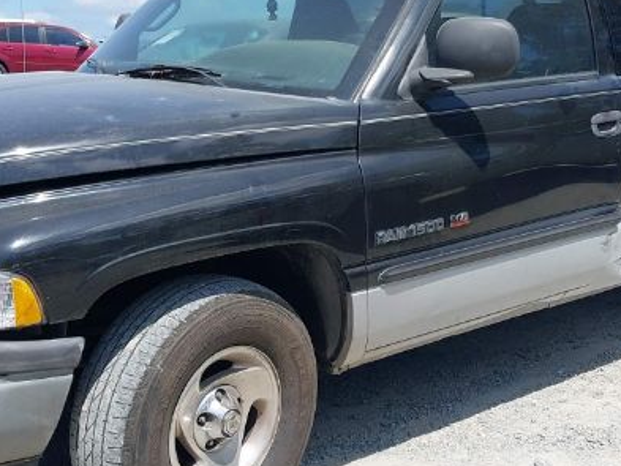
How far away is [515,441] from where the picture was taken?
13.6ft

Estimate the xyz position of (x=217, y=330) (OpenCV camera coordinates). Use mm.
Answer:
(-282, 296, 3143)

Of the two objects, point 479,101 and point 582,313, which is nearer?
point 479,101

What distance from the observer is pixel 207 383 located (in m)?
3.25

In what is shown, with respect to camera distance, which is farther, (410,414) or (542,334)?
(542,334)

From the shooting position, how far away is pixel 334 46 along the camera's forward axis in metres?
3.82

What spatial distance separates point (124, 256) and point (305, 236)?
26.2 inches

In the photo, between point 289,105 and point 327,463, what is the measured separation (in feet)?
4.62

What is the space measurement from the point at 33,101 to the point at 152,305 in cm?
83

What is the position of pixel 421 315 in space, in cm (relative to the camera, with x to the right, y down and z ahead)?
(40, 30, 379)

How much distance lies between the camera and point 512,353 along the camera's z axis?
204 inches

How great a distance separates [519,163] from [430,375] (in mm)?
1298

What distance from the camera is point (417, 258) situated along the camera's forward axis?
3.71 metres

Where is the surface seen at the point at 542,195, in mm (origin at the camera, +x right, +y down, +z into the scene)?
(921, -150, 4137)

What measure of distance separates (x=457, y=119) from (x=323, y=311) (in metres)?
0.87

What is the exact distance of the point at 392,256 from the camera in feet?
11.9

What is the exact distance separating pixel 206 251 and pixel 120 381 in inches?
18.3

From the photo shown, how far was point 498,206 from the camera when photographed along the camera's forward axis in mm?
3962

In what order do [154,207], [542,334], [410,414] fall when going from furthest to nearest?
[542,334]
[410,414]
[154,207]

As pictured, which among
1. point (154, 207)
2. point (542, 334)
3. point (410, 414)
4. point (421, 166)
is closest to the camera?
point (154, 207)

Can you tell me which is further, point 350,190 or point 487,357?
point 487,357

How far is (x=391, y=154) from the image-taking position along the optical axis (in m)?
3.60

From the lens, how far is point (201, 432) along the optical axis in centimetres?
326
